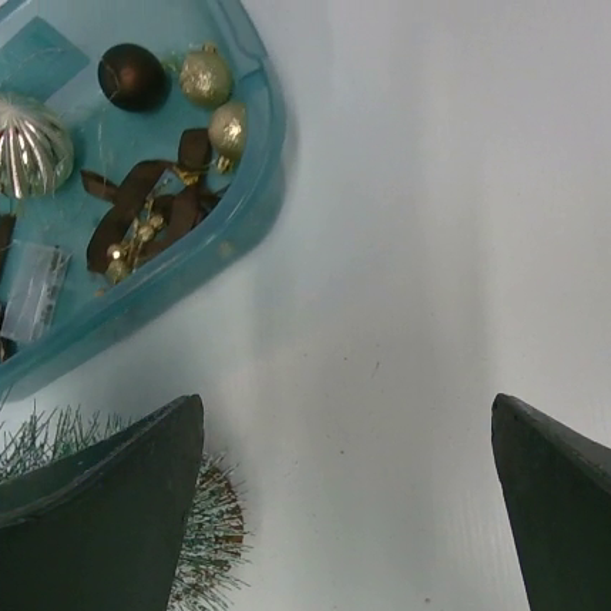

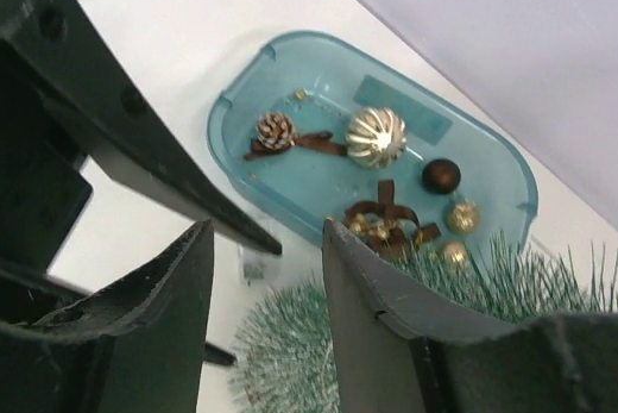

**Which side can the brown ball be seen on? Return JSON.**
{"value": "right"}

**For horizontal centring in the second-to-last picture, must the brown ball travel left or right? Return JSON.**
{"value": "right"}

